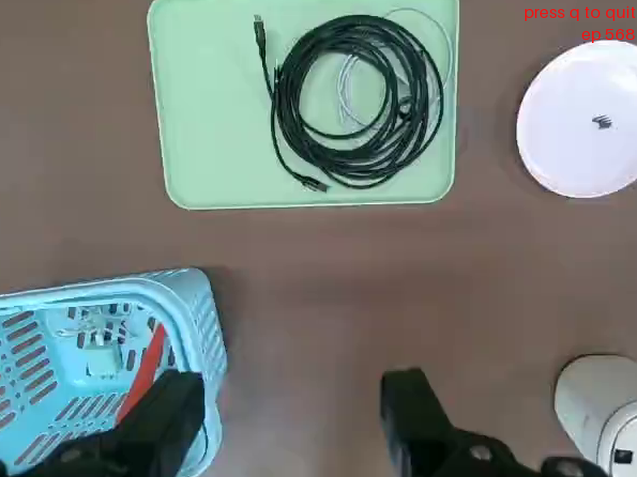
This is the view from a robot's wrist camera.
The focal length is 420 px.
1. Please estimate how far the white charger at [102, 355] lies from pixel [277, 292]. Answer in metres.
0.271
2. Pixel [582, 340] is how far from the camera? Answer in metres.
0.571
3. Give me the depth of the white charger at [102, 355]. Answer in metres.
0.591
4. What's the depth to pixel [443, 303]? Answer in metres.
0.572
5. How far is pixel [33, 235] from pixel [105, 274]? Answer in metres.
0.114
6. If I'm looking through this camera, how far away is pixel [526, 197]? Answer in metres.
0.537
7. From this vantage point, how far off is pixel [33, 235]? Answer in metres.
0.587
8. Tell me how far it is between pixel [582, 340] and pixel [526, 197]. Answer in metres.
0.224
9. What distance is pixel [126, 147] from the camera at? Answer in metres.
0.553
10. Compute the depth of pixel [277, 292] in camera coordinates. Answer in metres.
0.582
